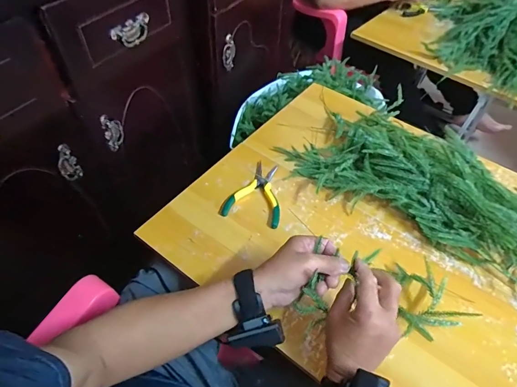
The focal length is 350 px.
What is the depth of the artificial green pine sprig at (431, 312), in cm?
53.7
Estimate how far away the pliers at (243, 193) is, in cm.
68.0
